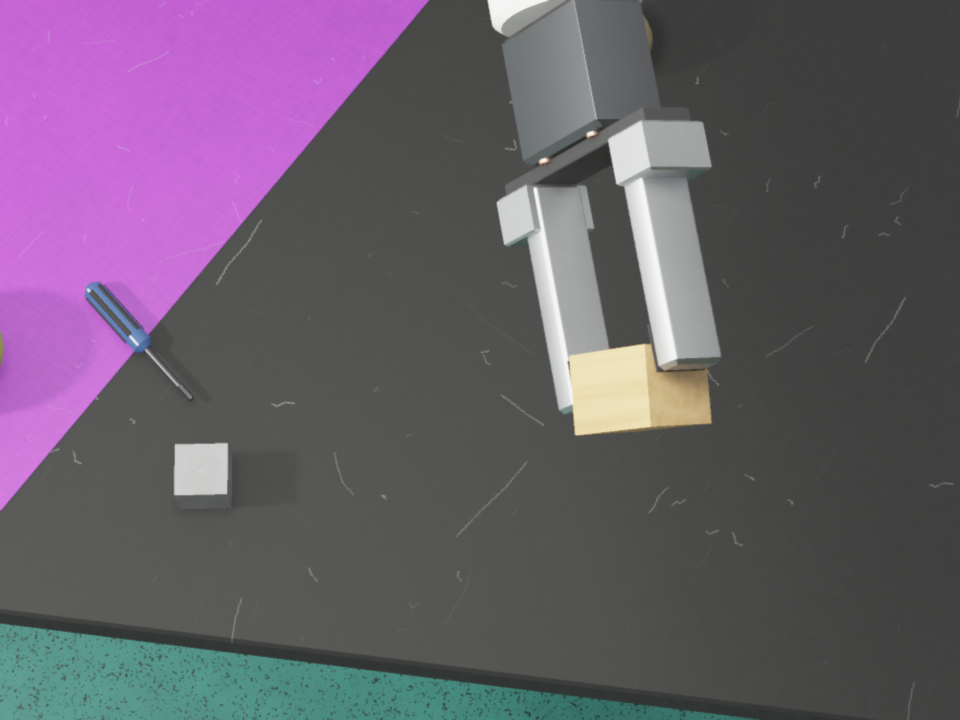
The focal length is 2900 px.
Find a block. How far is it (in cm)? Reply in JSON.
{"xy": [634, 393], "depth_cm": 113.1}
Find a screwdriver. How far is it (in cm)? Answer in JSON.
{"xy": [127, 327], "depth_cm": 153.5}
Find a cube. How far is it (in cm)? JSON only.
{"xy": [203, 476], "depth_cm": 149.4}
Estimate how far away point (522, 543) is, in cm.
151.0
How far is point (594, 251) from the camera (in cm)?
156.2
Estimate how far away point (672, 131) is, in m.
1.129
